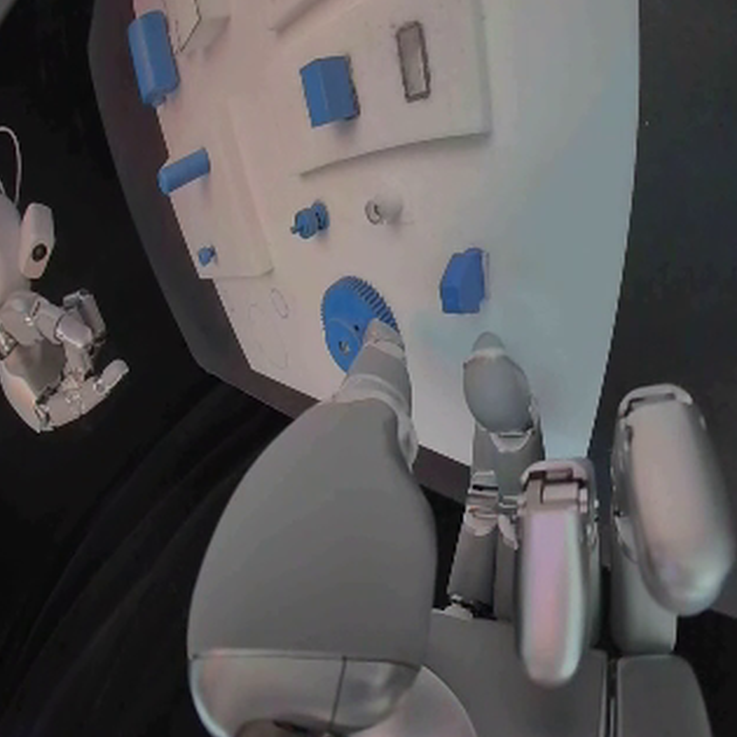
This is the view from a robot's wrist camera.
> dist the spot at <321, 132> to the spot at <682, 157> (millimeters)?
151 mm
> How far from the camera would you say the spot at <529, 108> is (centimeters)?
9.1 cm
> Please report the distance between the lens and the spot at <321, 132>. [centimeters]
14.9 cm
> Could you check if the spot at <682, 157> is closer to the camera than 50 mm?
no
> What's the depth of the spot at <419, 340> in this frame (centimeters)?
18.5 cm
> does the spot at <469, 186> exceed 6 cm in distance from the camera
yes
